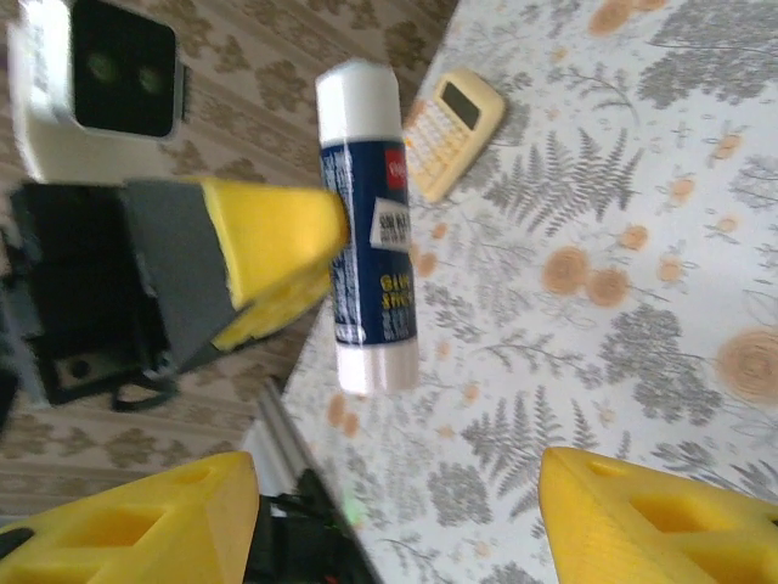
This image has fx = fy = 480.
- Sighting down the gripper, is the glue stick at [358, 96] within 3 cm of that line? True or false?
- false
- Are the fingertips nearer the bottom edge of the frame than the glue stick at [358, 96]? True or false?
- true
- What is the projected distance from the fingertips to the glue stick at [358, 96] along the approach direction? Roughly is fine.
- about 3 in
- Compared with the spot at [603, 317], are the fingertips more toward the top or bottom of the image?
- bottom
